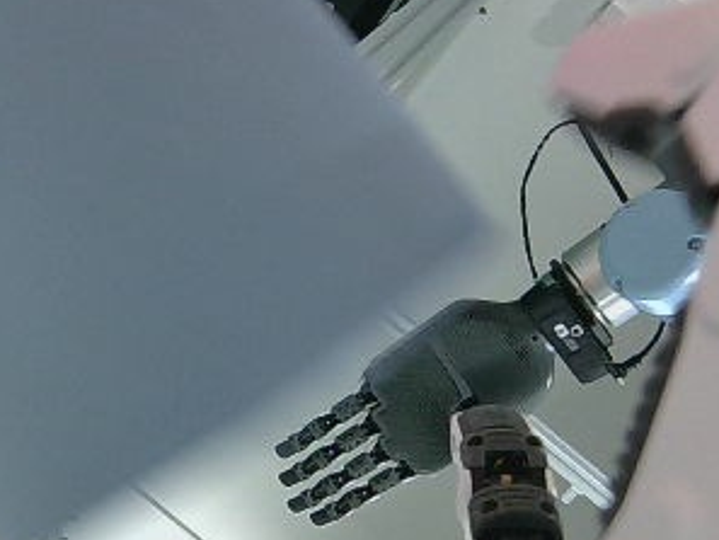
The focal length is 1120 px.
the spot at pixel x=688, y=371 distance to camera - 112 mm.
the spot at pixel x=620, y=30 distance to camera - 203 mm.
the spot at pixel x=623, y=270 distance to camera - 715 mm.
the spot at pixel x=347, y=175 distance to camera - 206 mm.
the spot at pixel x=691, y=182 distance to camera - 165 mm.
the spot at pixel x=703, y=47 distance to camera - 179 mm.
